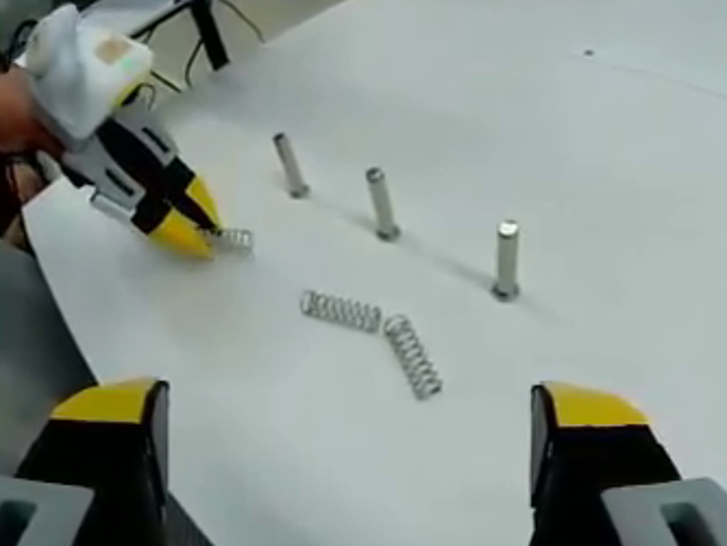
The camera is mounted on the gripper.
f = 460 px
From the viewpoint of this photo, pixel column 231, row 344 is 29.7 centimeters away.
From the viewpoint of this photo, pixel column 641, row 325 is 24.2 centimeters away.
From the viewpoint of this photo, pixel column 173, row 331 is 31.3 centimeters away.
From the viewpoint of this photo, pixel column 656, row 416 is 20.5 centimeters away.
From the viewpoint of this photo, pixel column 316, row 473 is 23.1 centimeters away.
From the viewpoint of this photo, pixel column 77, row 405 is 8.8 centimeters away.
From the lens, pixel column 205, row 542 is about 21.5 centimeters away.
